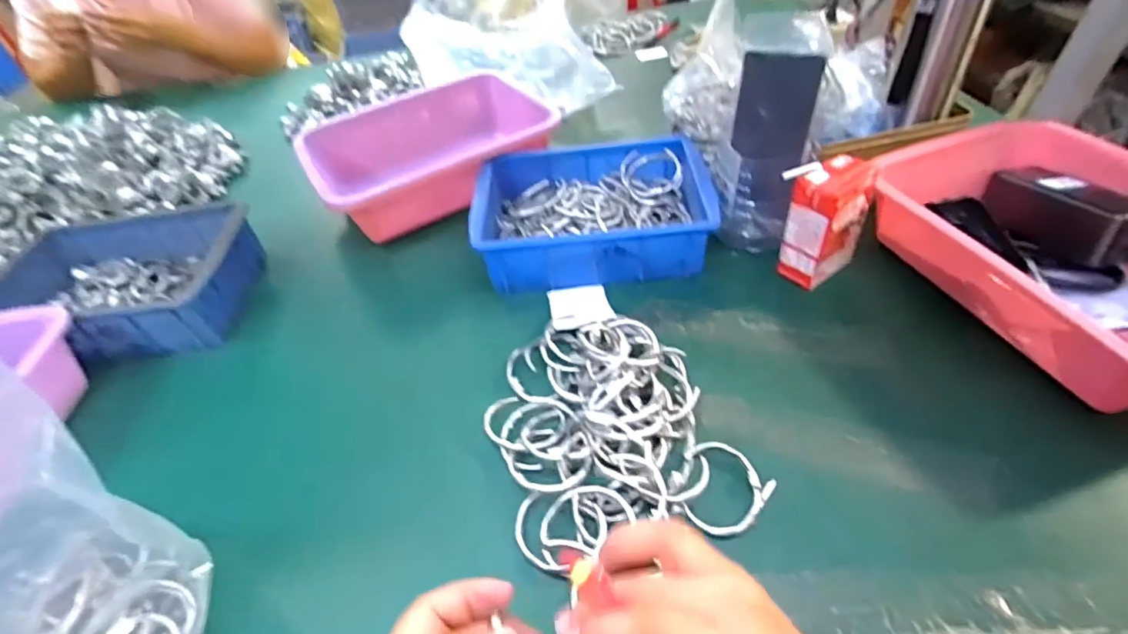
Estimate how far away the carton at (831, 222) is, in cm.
49.3
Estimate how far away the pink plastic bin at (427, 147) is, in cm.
68.6
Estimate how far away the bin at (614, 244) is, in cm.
57.3
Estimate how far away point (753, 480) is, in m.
0.378
